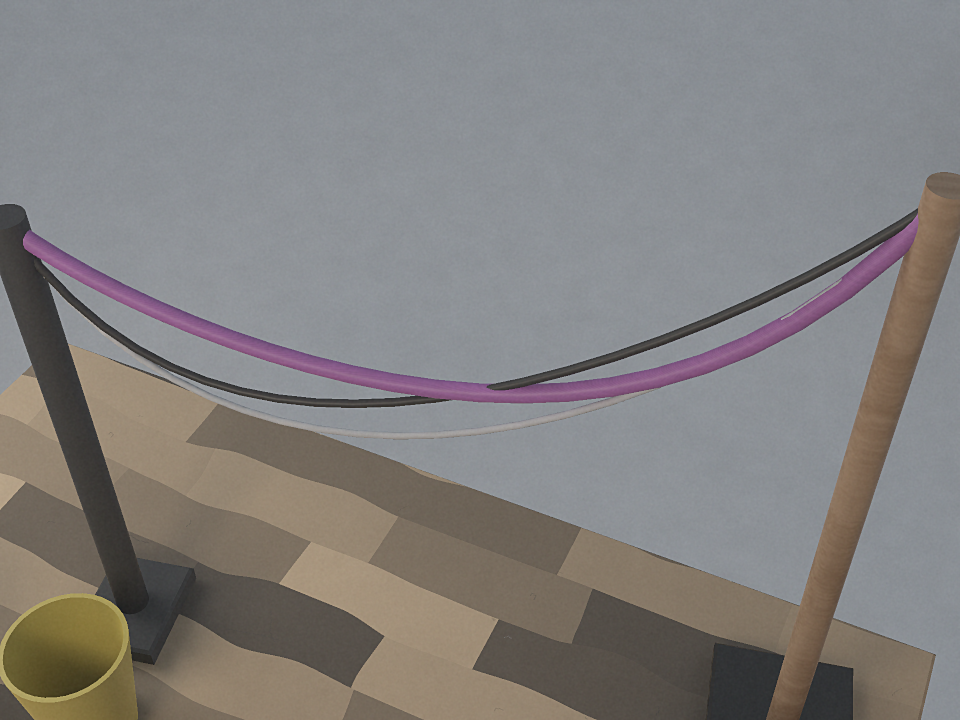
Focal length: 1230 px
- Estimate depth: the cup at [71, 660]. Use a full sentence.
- The distance between the camera and the cup at [71, 660] comes out to 0.760 metres.
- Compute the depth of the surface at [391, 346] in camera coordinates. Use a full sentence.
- The photo places the surface at [391, 346] at a depth of 2.131 metres.
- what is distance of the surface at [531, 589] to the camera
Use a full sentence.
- Looking through the camera, the surface at [531, 589] is about 0.838 metres away.
